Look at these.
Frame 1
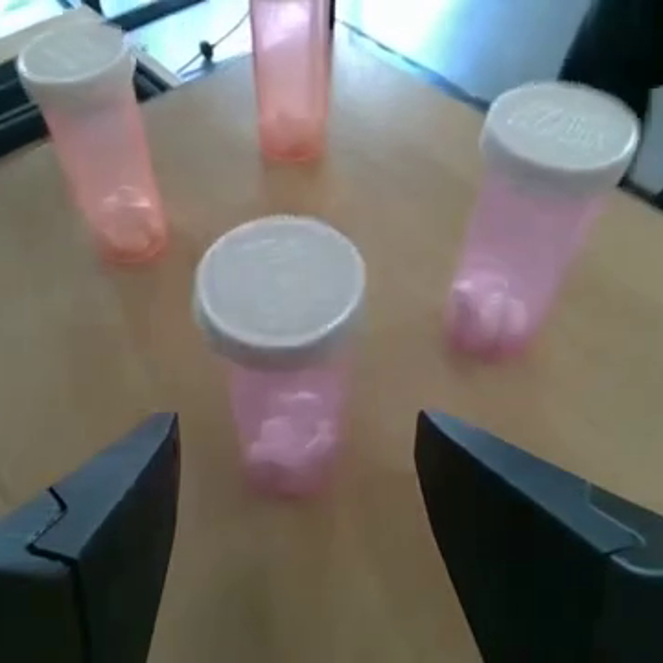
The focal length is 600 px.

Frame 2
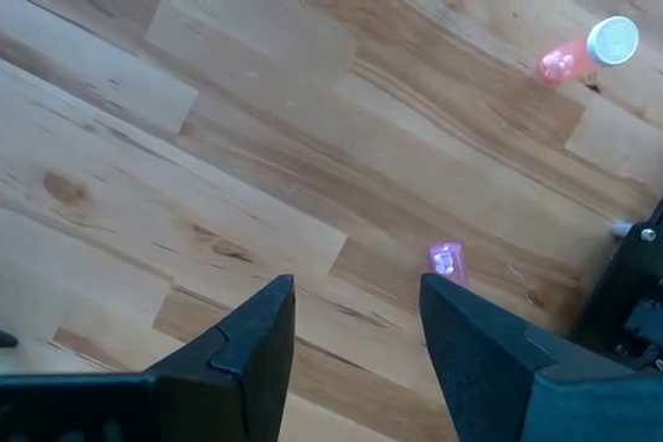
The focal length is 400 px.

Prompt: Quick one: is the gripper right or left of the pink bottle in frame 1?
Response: left

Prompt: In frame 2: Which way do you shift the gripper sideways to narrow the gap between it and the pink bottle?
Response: right

